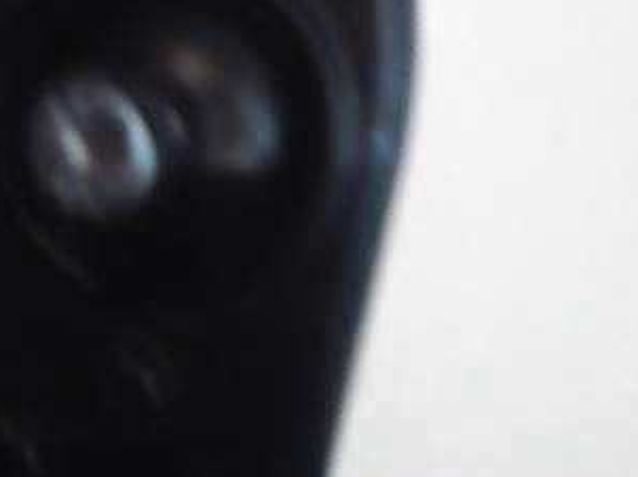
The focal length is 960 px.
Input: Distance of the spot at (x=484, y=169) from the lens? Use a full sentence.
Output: Judging by eye, the spot at (x=484, y=169) is 116 mm from the camera.
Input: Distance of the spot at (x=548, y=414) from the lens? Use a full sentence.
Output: Judging by eye, the spot at (x=548, y=414) is 125 mm from the camera.
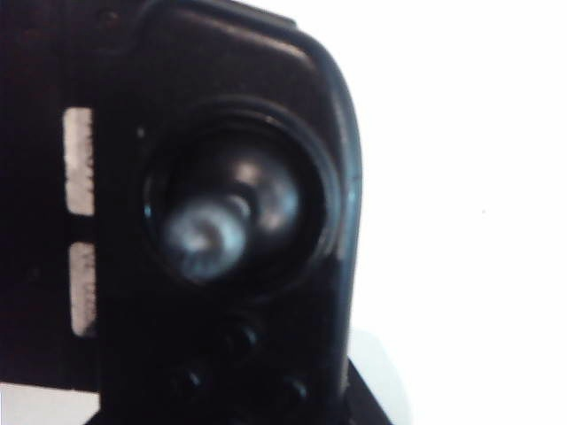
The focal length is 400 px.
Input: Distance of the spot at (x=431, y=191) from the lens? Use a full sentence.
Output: Judging by eye, the spot at (x=431, y=191) is 100 mm from the camera.
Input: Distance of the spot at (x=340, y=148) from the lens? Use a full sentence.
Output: Judging by eye, the spot at (x=340, y=148) is 61 mm from the camera.
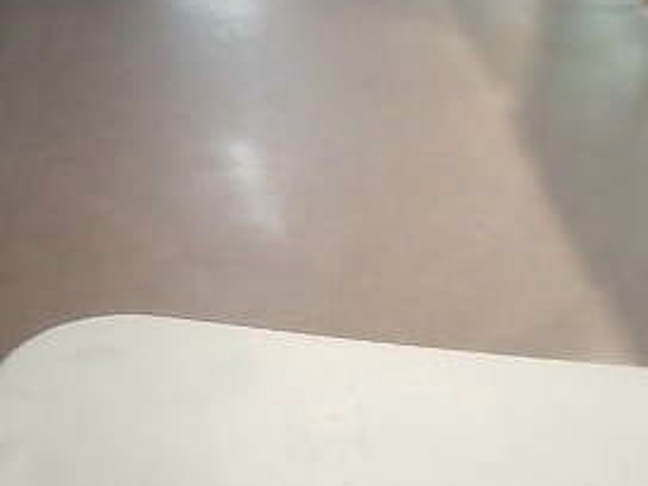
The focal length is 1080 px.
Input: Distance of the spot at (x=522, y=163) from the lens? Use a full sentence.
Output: Judging by eye, the spot at (x=522, y=163) is 2259 mm from the camera.
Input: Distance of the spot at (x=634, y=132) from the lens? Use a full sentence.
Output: Judging by eye, the spot at (x=634, y=132) is 2476 mm from the camera.
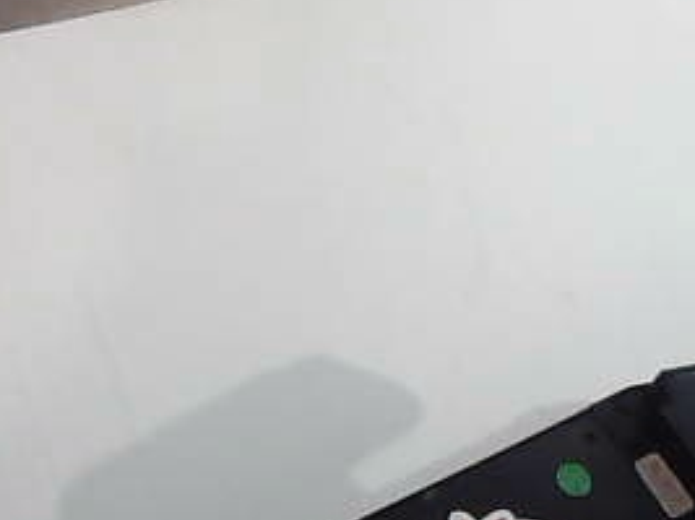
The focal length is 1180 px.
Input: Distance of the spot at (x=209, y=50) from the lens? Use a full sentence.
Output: Judging by eye, the spot at (x=209, y=50) is 414 mm from the camera.
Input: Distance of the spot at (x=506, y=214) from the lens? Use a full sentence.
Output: Judging by eye, the spot at (x=506, y=214) is 416 mm from the camera.
